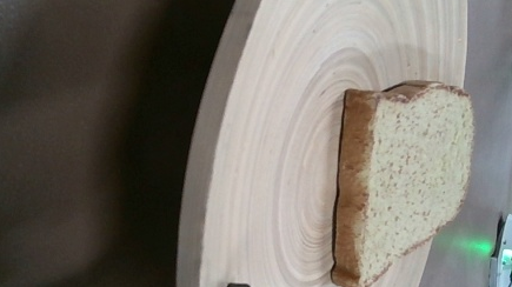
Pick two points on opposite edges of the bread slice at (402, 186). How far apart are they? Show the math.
True span ≈ 10.5 cm
Edges: (398, 256), (410, 82)
Apparent span = √((410 - 398)² + (256 - 82)²) = 174 px
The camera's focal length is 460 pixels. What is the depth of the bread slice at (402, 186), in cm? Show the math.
Distance = focal length × true span / apparent span = 460 × 10.5 / 174 = 27.8 cm
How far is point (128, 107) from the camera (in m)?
0.156
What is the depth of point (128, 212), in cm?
16.2
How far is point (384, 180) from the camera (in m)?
0.250
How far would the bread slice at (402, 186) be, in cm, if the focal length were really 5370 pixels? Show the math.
Distance = focal length × true span / apparent span = 5370 × 10.5 / 174 = 324.1 cm
